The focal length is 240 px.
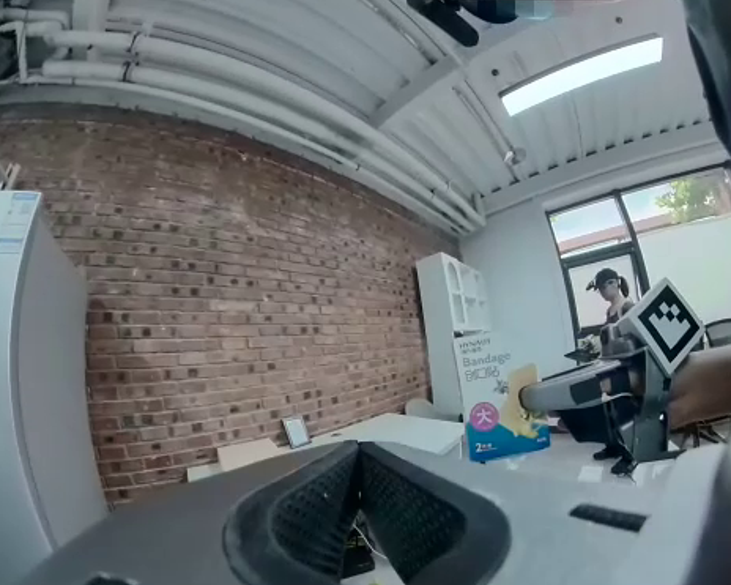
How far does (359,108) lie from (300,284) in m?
1.361

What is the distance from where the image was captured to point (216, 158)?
109.4cm

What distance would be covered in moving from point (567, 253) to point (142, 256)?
3.727 m

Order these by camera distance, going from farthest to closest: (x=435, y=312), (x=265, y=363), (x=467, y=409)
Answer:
1. (x=435, y=312)
2. (x=265, y=363)
3. (x=467, y=409)

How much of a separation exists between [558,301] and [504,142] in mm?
1710

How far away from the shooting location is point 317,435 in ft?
3.599

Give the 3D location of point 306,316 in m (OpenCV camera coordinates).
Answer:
(-0.320, 0.125, 1.259)

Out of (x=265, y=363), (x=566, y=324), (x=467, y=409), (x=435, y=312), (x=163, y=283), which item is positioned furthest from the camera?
(x=566, y=324)

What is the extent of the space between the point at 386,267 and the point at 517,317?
5.769ft

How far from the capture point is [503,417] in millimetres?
213

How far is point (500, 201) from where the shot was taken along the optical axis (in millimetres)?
2691

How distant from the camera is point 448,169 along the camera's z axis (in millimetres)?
2322

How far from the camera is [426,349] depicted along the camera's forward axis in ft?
6.492

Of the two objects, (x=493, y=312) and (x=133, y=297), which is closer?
(x=133, y=297)

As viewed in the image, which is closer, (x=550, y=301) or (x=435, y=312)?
(x=435, y=312)

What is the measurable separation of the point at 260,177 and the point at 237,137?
0.308m

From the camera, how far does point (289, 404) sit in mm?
1048

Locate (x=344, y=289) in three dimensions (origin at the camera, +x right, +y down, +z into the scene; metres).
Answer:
(-0.133, -0.021, 1.493)

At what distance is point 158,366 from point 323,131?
1516 millimetres

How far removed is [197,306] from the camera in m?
0.885

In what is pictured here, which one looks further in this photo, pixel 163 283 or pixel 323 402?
pixel 323 402

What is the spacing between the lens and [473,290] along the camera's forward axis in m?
2.274

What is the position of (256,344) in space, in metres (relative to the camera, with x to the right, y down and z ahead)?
(-0.512, 0.235, 1.023)
